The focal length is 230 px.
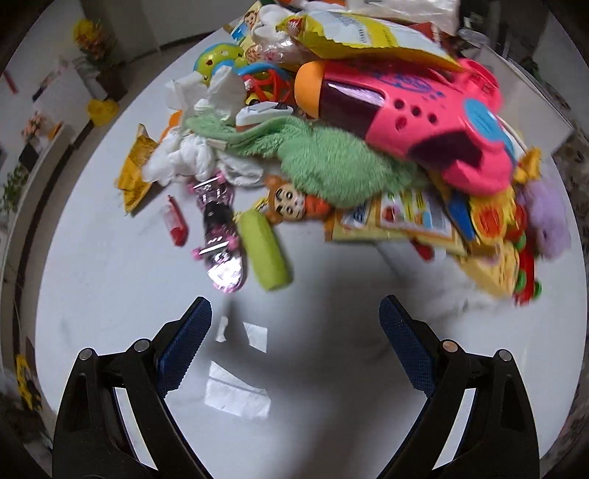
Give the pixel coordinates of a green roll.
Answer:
[267,251]

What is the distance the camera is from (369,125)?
0.078 m

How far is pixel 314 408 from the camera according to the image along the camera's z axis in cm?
10.9

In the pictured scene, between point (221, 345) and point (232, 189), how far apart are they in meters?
0.108

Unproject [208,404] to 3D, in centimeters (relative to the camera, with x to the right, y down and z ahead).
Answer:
(-5.6, 10.6, 10.9)

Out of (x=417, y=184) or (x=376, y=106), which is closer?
(x=376, y=106)

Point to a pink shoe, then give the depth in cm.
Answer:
(423, 122), 6.9 cm

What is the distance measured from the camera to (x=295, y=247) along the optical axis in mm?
147

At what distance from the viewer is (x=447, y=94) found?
66 millimetres

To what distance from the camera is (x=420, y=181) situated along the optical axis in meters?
0.118

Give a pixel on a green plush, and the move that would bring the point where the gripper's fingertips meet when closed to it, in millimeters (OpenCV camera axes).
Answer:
(331, 162), offset (17, -71, -27)

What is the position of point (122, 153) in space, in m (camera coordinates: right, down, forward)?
(-0.204, -0.100, 0.193)

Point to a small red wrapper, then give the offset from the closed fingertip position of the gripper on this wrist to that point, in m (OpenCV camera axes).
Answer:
[176, 221], offset (-0.091, -0.048, 0.023)

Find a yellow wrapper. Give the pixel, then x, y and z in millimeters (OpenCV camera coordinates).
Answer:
(136, 166), at (-134, -61, 149)

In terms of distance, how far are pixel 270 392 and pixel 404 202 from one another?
140mm

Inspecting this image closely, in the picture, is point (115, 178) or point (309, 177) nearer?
point (309, 177)

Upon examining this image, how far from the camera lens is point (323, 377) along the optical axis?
11.6 cm

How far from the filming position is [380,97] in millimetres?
71

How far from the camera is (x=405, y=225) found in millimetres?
123

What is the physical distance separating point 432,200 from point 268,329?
128 mm

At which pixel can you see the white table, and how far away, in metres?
(110, 295), 0.135 metres

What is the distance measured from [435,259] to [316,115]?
0.107 m

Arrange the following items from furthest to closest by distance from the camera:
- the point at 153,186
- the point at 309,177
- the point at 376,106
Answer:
the point at 153,186 → the point at 309,177 → the point at 376,106
